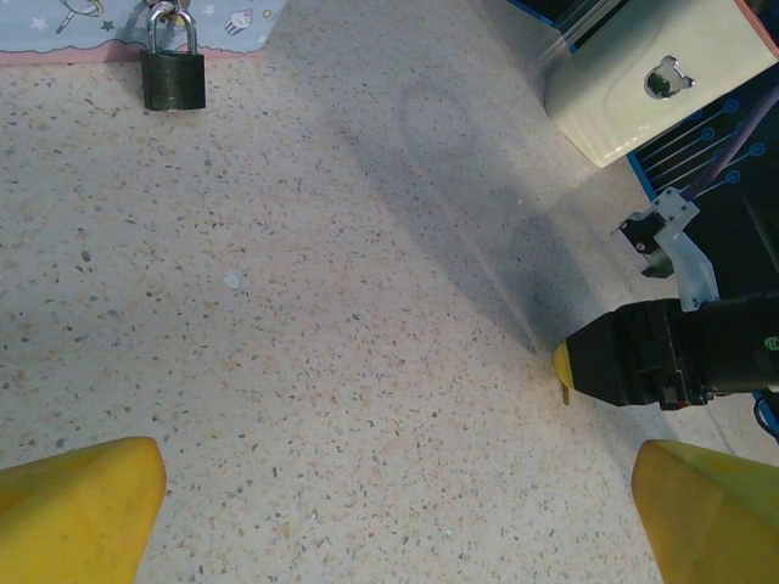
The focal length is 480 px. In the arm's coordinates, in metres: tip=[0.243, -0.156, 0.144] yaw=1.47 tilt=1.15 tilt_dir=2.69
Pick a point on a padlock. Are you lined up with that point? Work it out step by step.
Padlock: at (174, 76)
Spot straight below the gripper: (193, 522)
Error right in the picture ~ -0.064 m
Error up in the picture ~ 0.203 m
Picture right, in the arm's axes = (cos(yaw), sin(yaw)) = (cos(1.47), sin(1.47)) = (0.101, 0.995)
Picture up, in the arm's axes = (-sin(yaw), cos(yaw)) = (-0.995, 0.101)
Move = error right * picture right + error up * picture up = -0.064 * (0.101, 0.995) + 0.203 * (-0.995, 0.101) = (-0.208, -0.043) m
New position = tip + move = (0.243, -0.156) + (-0.208, -0.043) = (0.035, -0.199) m
Distance to move = sqrt((-0.208)**2 + (-0.043)**2) = 0.212 m
Lined up (within 0.02 m)? 0.212 >= 0.02, so no
